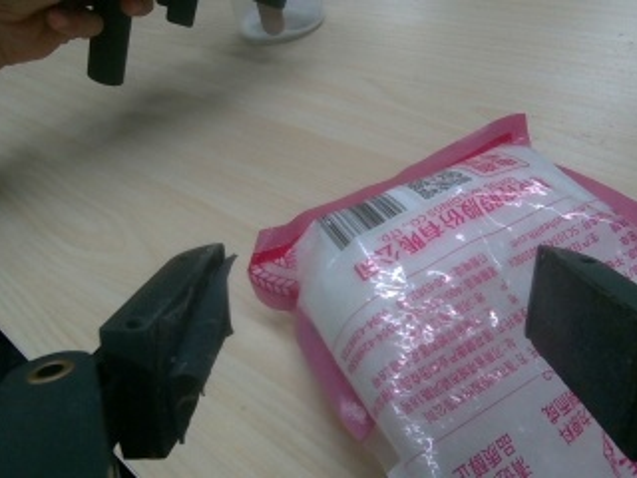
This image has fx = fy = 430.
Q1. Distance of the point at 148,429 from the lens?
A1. I'd say 6.6 centimeters.

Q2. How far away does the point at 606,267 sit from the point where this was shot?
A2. Somewhere near 8.0 centimeters.

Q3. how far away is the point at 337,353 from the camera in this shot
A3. The point at 337,353 sits about 13.3 centimeters away.

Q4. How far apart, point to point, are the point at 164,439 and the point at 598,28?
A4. approx 37.4 centimeters

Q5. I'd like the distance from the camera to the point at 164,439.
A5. The point at 164,439 sits about 6.7 centimeters away.

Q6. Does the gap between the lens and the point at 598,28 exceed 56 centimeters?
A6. No

